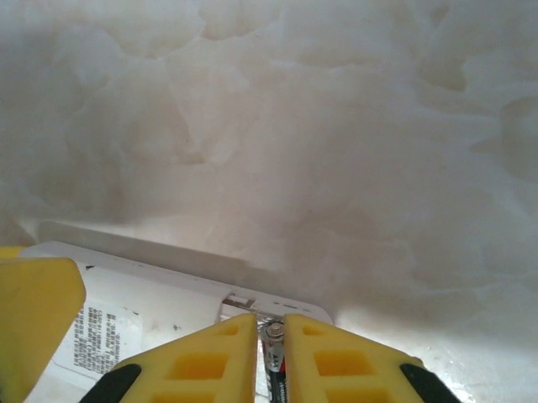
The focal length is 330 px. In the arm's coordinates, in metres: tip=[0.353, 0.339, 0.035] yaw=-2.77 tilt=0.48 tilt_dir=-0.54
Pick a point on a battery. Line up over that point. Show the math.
Battery: pixel (275, 363)
Going straight down, the gripper lands at: (283, 312)
Offset right in the picture ≈ 0.000 m
Offset up in the picture ≈ -0.012 m
Picture right, in the arm's axes = (cos(yaw), sin(yaw)) = (cos(-2.77), sin(-2.77)) = (-0.932, -0.363)
Picture up, in the arm's axes = (-sin(yaw), cos(yaw)) = (0.363, -0.932)
Move = offset right · picture right + offset up · picture up = 0.000 · (-0.932, -0.363) + (-0.012) · (0.363, -0.932) = (-0.004, 0.011) m
Goal = tip + move = (0.353, 0.339) + (-0.004, 0.011) = (0.349, 0.350) m
Distance to move = √((-0.004)² + 0.011²) = 0.012 m
Lined up before moving (within 0.02 m)? 0.012 < 0.02, so yes
